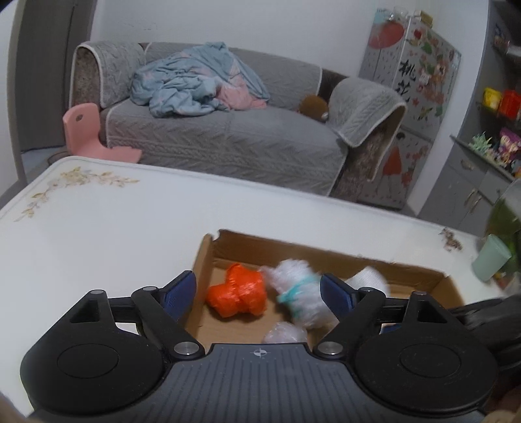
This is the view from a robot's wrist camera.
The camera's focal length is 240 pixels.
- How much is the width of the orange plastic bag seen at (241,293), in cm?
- 5.1 cm or so.
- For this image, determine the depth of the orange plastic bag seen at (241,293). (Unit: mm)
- The depth is 201 mm.
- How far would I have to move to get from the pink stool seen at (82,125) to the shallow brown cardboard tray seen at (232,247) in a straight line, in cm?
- Just about 92.9 cm.
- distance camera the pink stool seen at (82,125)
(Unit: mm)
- About 725 mm.
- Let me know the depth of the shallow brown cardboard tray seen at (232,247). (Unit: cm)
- Approximately 24.3 cm.
